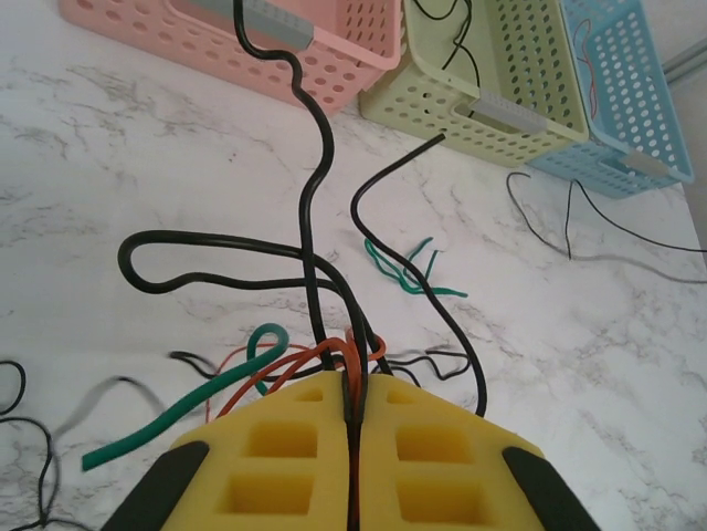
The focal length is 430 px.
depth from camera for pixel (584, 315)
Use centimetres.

46

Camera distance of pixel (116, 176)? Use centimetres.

26

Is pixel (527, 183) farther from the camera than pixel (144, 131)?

Yes

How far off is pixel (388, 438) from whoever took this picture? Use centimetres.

7

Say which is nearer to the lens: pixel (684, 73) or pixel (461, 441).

pixel (461, 441)

